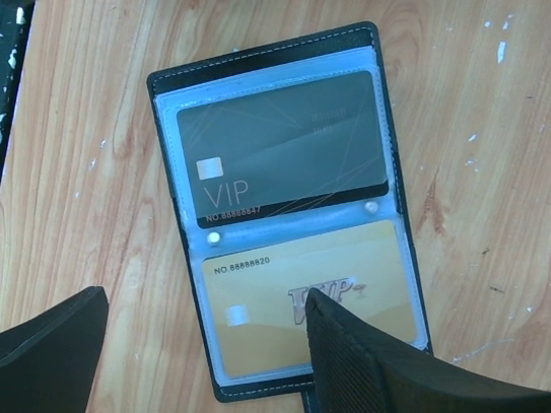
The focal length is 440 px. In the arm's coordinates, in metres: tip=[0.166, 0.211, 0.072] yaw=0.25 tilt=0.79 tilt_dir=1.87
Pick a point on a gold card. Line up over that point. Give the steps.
Gold card: at (343, 261)
Going straight down, the gripper lands at: (210, 277)
Offset right in the picture ≈ 0.058 m
Offset up in the picture ≈ 0.007 m
Picture right, in the arm's axes = (cos(yaw), sin(yaw)) = (cos(0.25), sin(0.25)) = (0.969, 0.247)
Picture up, in the arm's axes = (-sin(yaw), cos(yaw)) = (-0.247, 0.969)
Move = offset right × picture right + offset up × picture up = 0.058 × (0.969, 0.247) + 0.007 × (-0.247, 0.969) = (0.054, 0.021) m
New position = tip + move = (0.166, 0.211) + (0.054, 0.021) = (0.220, 0.232) m
Length of the move = √(0.054² + 0.021²) = 0.058 m
Lined up before the move (within 0.02 m)? 0.058 ≥ 0.02, so no
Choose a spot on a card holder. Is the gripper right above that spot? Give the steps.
Card holder: at (274, 117)
Going straight down, the gripper lands at: (210, 277)
Offset right in the picture ≈ 0.028 m
Offset up in the picture ≈ 0.069 m
Picture right, in the arm's axes = (cos(yaw), sin(yaw)) = (cos(0.25), sin(0.25)) = (0.969, 0.247)
Picture up, in the arm's axes = (-sin(yaw), cos(yaw)) = (-0.247, 0.969)
Move = offset right × picture right + offset up × picture up = 0.028 × (0.969, 0.247) + 0.069 × (-0.247, 0.969) = (0.010, 0.074) m
New position = tip + move = (0.166, 0.211) + (0.010, 0.074) = (0.176, 0.285) m
Length of the move = √(0.010² + 0.074²) = 0.075 m
Lined up (within 0.02 m)? 0.075 ≥ 0.02, so no
